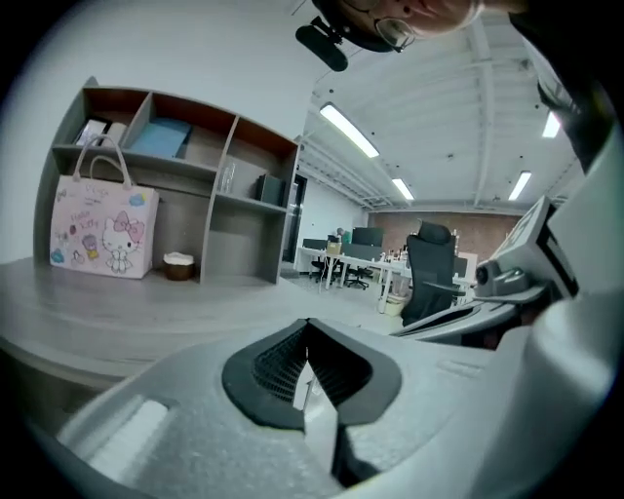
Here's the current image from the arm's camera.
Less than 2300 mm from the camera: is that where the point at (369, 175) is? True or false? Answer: False.
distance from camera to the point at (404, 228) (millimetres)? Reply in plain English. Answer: The range from the camera to the point at (404, 228) is 4148 mm.
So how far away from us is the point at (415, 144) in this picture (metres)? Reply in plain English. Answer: From the lens, the point at (415, 144) is about 1.866 m away.
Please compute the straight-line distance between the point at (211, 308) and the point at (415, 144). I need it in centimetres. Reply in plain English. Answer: distance from the point at (211, 308) to the point at (415, 144) is roughly 316.9 cm
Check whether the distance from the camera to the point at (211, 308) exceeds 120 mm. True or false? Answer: True.
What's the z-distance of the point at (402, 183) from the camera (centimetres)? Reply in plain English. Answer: The distance from the camera to the point at (402, 183) is 267.0 cm.
